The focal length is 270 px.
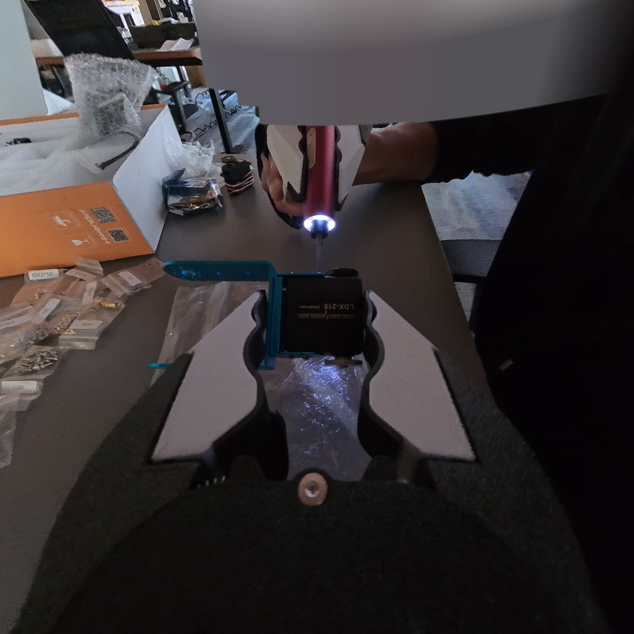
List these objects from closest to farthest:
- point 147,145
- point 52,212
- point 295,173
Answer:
point 295,173, point 52,212, point 147,145

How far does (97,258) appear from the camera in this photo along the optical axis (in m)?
0.31

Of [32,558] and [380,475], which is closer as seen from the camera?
[380,475]

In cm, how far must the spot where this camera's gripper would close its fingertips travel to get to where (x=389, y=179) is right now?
33.6

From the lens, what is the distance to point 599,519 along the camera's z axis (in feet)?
0.52

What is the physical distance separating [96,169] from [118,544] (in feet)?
1.56

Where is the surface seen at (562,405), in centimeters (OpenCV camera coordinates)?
(17.0, 6.1, 18.4)

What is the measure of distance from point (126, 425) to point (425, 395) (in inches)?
3.15

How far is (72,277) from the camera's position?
301 millimetres

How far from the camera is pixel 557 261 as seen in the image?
0.21m

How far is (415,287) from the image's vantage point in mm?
274

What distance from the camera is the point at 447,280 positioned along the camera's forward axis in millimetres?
278

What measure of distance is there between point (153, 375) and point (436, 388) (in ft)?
0.73

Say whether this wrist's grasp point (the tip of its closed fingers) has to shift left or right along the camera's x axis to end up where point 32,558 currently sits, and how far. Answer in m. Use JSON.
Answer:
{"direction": "left", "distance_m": 0.160}

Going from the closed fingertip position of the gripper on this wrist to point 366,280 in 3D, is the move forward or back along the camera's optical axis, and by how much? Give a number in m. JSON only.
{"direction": "forward", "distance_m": 0.131}

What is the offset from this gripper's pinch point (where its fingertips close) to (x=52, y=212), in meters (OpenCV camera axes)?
(-0.267, -0.091, 0.116)

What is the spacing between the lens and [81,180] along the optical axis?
363 millimetres

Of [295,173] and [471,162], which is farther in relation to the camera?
[471,162]

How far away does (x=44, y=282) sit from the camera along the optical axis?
29.7cm

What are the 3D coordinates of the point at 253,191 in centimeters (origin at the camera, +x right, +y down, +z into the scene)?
(-10.1, -20.0, 42.4)

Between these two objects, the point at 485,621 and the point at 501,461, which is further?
the point at 501,461

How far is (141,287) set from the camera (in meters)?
0.29

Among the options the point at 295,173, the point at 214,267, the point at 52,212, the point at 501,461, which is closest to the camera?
the point at 501,461

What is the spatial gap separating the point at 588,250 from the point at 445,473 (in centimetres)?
22.1

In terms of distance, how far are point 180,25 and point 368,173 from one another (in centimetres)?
270.1

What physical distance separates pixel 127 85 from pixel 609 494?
70.8 centimetres

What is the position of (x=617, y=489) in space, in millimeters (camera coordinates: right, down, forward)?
(172, 98, 152)
